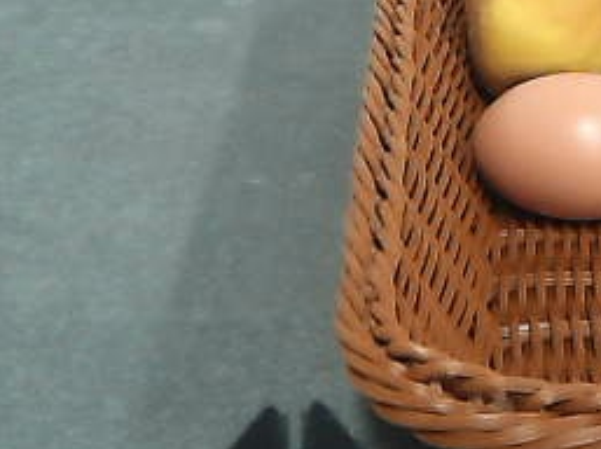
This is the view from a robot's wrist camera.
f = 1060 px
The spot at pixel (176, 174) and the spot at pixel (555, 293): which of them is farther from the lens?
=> The spot at pixel (176, 174)
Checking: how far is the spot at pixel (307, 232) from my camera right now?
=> 0.349 metres
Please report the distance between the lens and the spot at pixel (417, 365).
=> 0.208 metres
